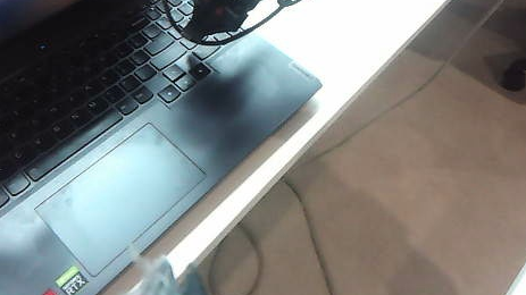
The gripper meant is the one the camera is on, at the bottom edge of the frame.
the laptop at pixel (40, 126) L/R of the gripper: Left.
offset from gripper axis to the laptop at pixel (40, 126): Left by 16 cm, down by 18 cm.
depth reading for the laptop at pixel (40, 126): 46 cm.
